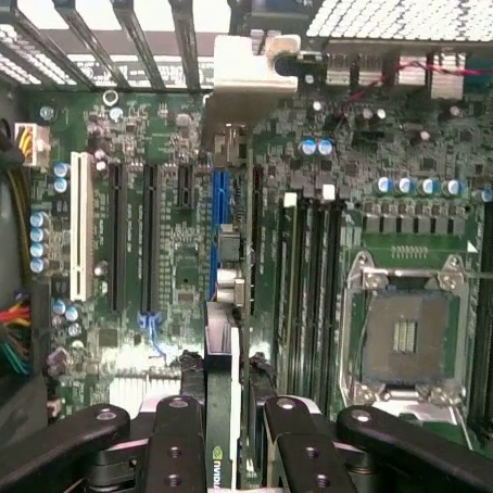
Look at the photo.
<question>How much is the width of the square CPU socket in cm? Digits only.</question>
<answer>4.9</answer>
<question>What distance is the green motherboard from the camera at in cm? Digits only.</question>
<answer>26.1</answer>
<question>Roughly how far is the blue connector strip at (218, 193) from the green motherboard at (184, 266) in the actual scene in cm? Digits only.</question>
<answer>4.9</answer>
